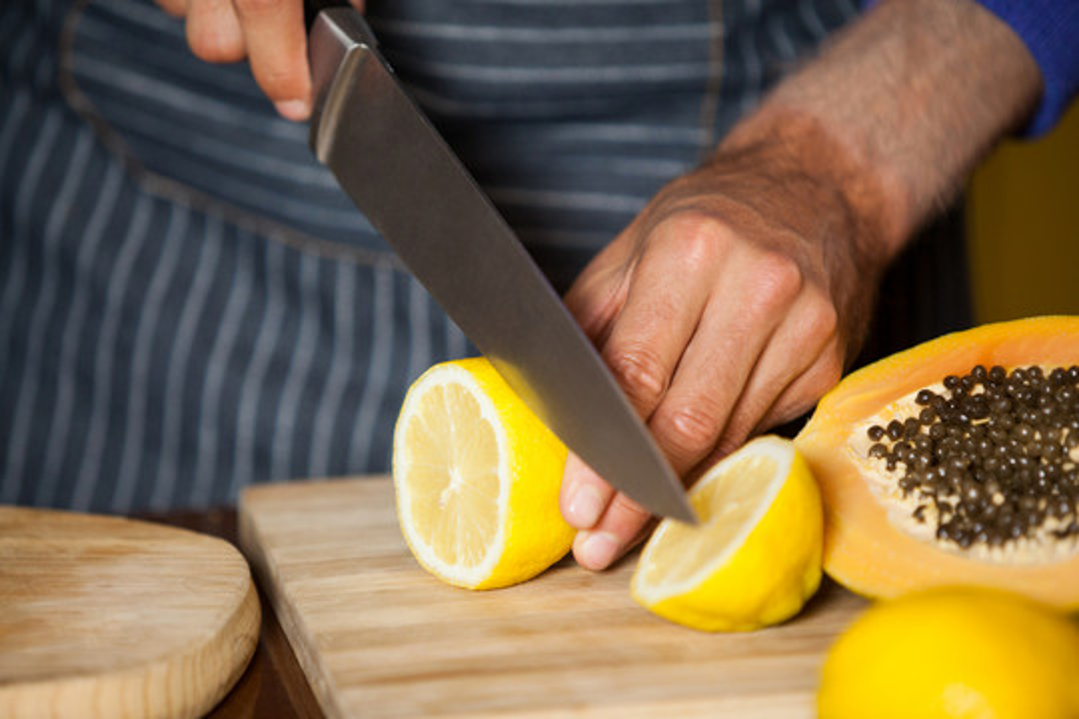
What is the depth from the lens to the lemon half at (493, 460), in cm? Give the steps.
Opposite edges: (482, 358), (482, 590)
Actual span across the line of sight ~ 6.1 cm
Span in pixels = 590 - 358 = 232 px
Focal length ~ 2180 px
Distance = focal length * actual span / span in pixels = 2180 * 6.1 / 232 = 57.3 cm
